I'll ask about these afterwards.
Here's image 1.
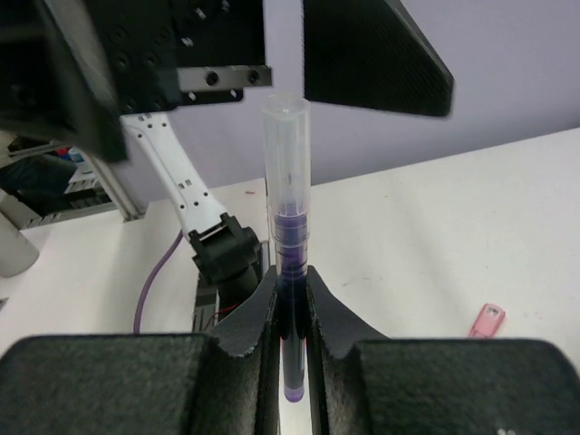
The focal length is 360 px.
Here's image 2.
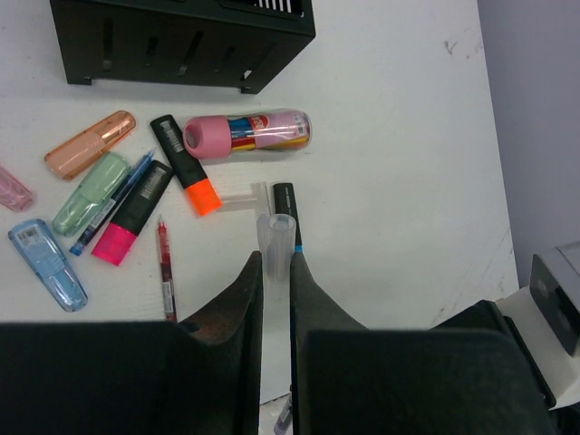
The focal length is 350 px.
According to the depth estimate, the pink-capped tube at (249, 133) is 356 millimeters from the camera.
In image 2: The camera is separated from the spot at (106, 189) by 316 millimeters.
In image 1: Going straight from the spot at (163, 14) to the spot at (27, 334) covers 674 millimeters.
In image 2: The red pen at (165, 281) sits 340 millimeters from the camera.
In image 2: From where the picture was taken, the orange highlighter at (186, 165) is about 349 millimeters away.
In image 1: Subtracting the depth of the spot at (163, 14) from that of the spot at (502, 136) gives 638 millimeters.
